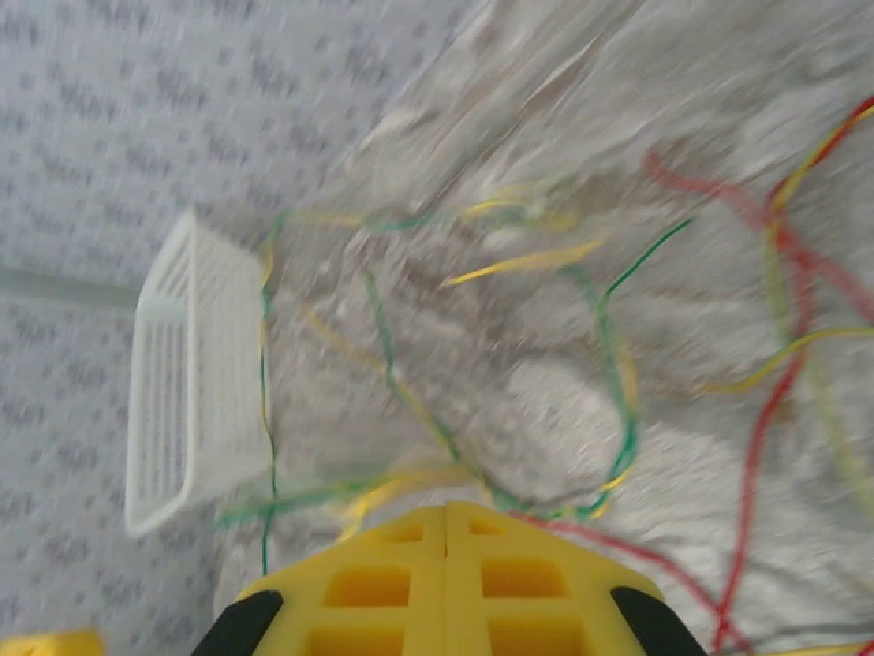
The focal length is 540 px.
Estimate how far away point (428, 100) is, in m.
0.469
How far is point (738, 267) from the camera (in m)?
0.252
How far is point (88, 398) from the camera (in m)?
0.742
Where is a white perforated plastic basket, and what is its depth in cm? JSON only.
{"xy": [198, 443], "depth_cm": 51.8}
